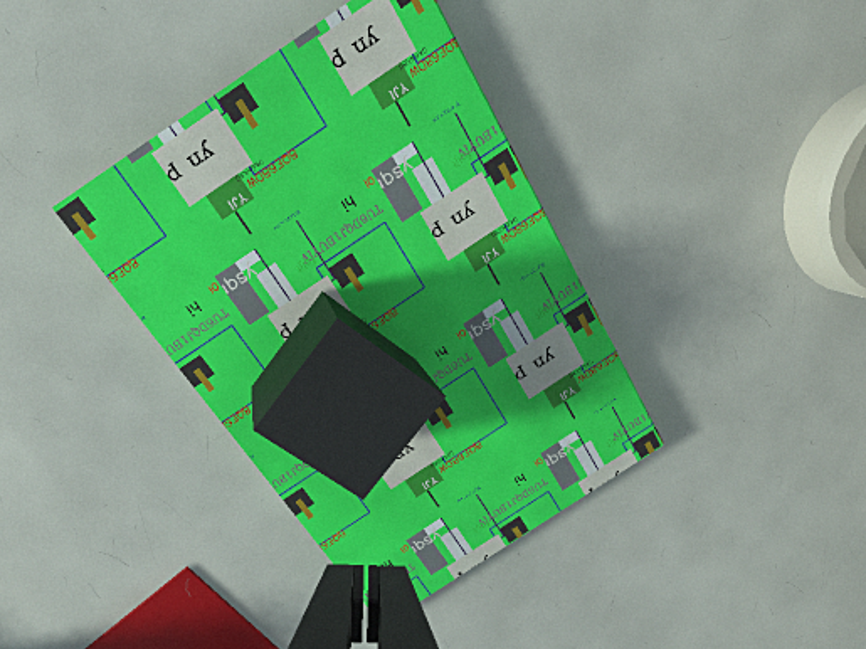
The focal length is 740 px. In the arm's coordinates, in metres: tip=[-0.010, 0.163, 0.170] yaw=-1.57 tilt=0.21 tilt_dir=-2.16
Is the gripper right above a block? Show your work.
Block: pixel (342, 397)
Spot straight below the gripper: (312, 399)
Offset right in the picture ≈ 0.010 m
Offset up in the picture ≈ 0.001 m
Picture right, in the arm's axes = (cos(yaw), sin(yaw)) = (cos(-1.57), sin(-1.57)) = (0.001, -1.000)
Picture up, in the arm's axes = (-sin(yaw), cos(yaw)) = (1.000, 0.001)
Move = offset right * picture right + offset up * picture up = 0.010 * (0.001, -1.000) + 0.001 * (1.000, 0.001) = (0.001, -0.010) m
Target = tip + move = (-0.010, 0.163) + (0.001, -0.010) = (-0.009, 0.153) m
Length of the move = sqrt(0.001^2 + (-0.010)^2) = 0.010 m
Lined up (within 0.02 m)? 0.010 < 0.02, so yes
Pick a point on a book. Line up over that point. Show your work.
Book: pixel (401, 242)
Spot straight below the gripper: (312, 399)
Offset right in the picture ≈ 0.038 m
Offset up in the picture ≈ 0.046 m
Picture right, in the arm's axes = (cos(yaw), sin(yaw)) = (cos(-1.57), sin(-1.57)) = (0.001, -1.000)
Picture up, in the arm's axes = (-sin(yaw), cos(yaw)) = (1.000, 0.001)
Move = offset right * picture right + offset up * picture up = 0.038 * (0.001, -1.000) + 0.046 * (1.000, 0.001) = (0.046, -0.038) m
Target = tip + move = (-0.010, 0.163) + (0.046, -0.038) = (0.036, 0.125) m
Length of the move = sqrt(0.046^2 + (-0.038)^2) = 0.060 m
Lined up to begin with (within 0.02 m)? 0.060 >= 0.02, so no
